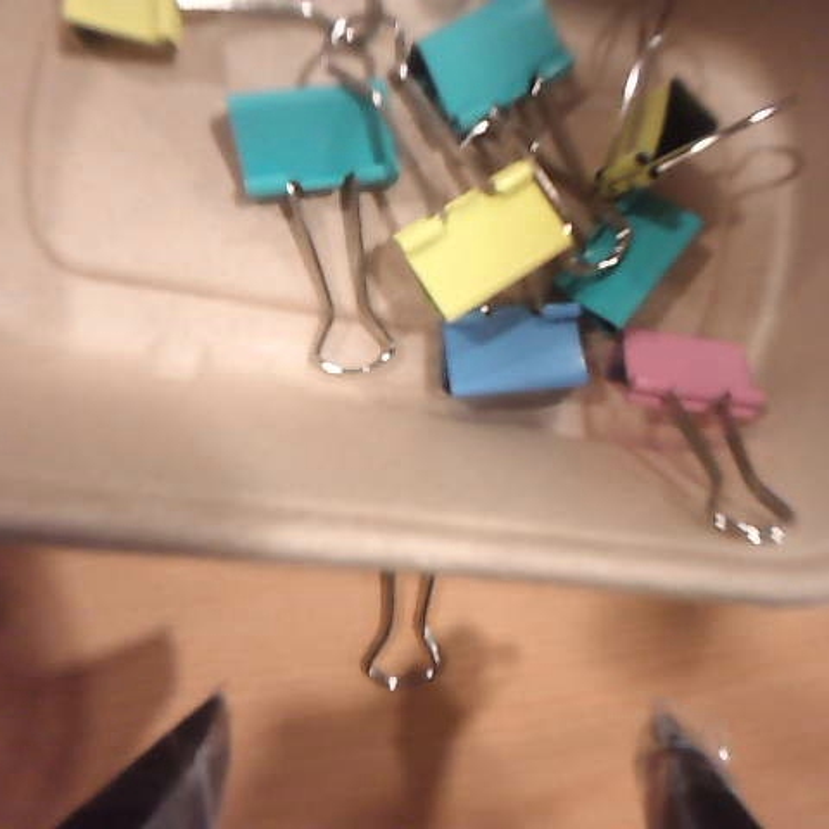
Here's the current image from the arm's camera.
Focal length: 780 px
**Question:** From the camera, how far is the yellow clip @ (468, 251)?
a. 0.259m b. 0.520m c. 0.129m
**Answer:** c

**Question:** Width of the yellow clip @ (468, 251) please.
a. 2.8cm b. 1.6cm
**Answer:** b

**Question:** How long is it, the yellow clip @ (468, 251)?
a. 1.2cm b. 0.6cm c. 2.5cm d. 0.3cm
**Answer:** c

